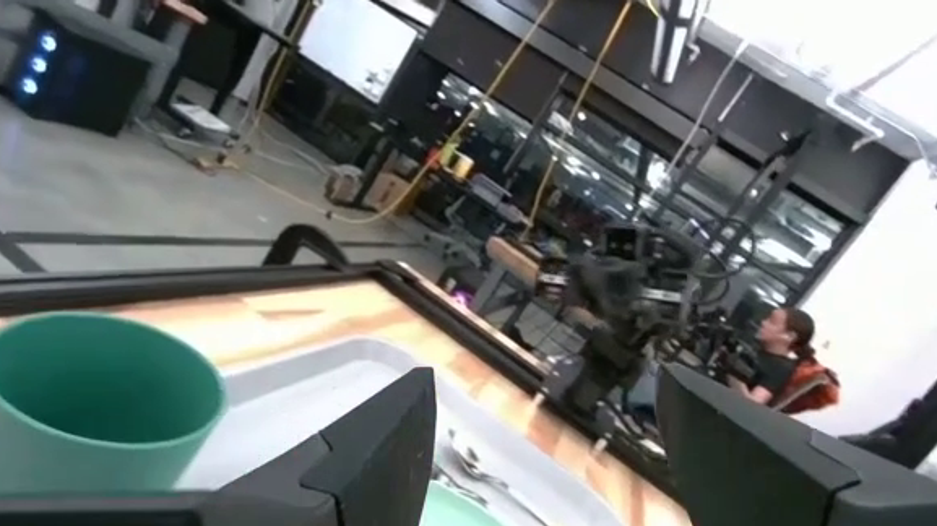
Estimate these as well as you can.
What's the along-axis gap between the gripper tips and the cup?
(1) 0.42 m (2) 0.20 m (3) 0.10 m
Answer: 3
What's the along-axis gap between the gripper tips and the spoon at (465, 453)?
(1) 0.20 m (2) 0.32 m (3) 0.51 m
Answer: 2
In the image from the wrist camera, what shift lines the gripper up on the cup?
(1) right: 0.18 m; up: 0.06 m (2) right: 0.18 m; down: 0.06 m (3) left: 0.18 m; up: 0.06 m (4) left: 0.18 m; down: 0.06 m
Answer: 4
left or right of the gripper, the spoon at (465, 453)?
(1) left (2) right
Answer: 1
